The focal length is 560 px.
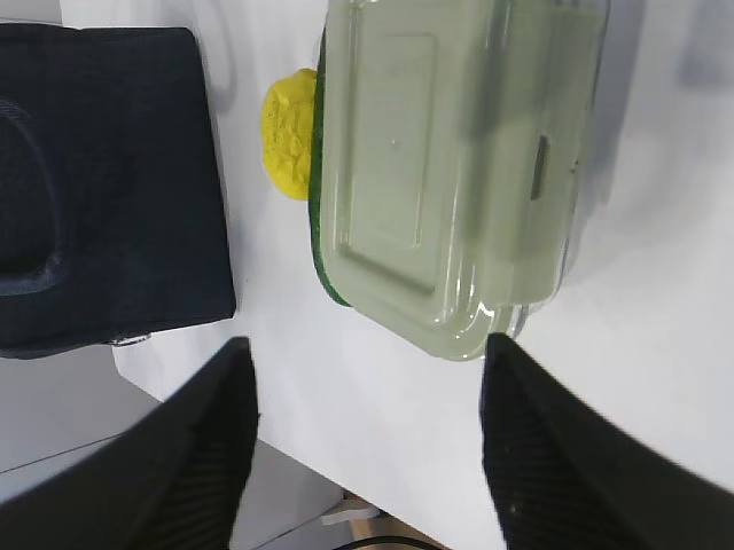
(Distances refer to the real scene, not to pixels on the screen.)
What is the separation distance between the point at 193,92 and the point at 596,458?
0.428m

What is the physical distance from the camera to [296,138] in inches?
11.39

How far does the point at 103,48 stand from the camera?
0.408 metres

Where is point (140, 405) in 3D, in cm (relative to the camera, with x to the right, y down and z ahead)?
(-50.6, 33.3, 125.3)

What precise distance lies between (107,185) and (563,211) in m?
0.325

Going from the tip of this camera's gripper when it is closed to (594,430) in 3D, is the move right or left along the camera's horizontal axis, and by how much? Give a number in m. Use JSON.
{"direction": "right", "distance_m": 0.034}

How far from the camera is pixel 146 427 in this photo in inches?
3.24

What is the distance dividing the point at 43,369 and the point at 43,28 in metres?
0.915

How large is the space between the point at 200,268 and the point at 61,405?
2.977 ft

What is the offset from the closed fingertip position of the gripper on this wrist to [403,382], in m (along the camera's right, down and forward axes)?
(0.020, 0.045, 0.187)

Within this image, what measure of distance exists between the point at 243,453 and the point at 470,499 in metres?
0.203

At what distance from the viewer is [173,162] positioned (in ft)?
1.391

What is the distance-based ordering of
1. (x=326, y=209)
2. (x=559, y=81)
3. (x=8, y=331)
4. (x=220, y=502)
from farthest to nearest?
(x=8, y=331) > (x=326, y=209) > (x=559, y=81) > (x=220, y=502)

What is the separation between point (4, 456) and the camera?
42.97 inches

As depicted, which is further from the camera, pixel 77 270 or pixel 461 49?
pixel 77 270

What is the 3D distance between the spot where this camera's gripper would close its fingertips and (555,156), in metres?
0.089

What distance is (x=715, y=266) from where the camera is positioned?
177 mm

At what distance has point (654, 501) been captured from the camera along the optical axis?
0.064 m

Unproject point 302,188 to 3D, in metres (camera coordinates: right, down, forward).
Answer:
(-0.036, -0.035, 0.300)

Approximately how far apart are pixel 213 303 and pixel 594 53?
0.361 meters

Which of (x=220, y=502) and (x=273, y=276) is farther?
(x=273, y=276)

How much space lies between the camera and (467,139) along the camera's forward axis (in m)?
0.168

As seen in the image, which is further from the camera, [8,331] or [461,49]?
[8,331]

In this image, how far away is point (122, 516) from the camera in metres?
0.061

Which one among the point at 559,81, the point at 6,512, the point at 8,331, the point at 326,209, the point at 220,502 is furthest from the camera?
the point at 8,331

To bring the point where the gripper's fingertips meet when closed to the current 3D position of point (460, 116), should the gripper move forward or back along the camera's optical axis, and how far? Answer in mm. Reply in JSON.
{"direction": "forward", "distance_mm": 47}

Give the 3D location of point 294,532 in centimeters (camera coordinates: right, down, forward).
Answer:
(-21.5, 79.4, 162.0)
